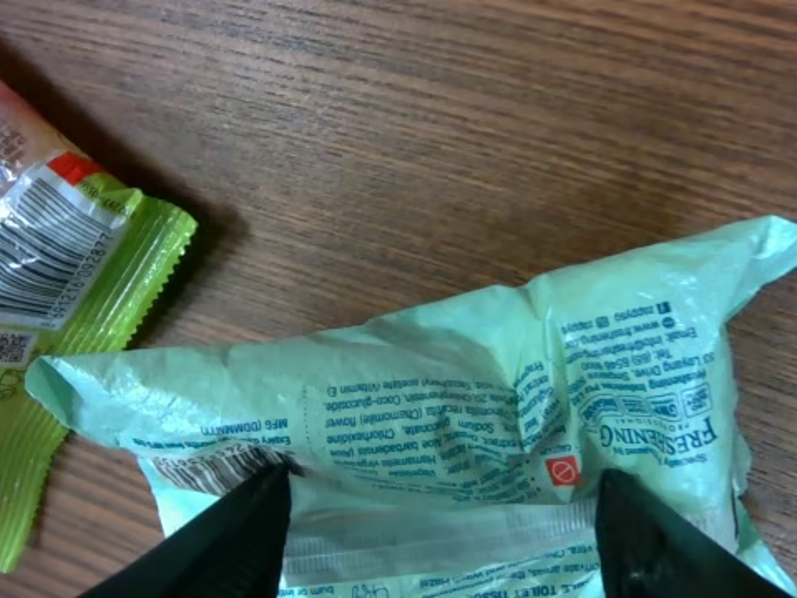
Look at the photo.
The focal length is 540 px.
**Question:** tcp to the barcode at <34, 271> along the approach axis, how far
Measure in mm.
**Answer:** 33 mm.

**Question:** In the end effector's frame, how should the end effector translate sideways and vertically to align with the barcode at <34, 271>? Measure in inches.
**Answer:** Left by 3.4 in, then up by 1.1 in.

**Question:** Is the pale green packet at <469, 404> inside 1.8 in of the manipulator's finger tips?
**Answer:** Yep.

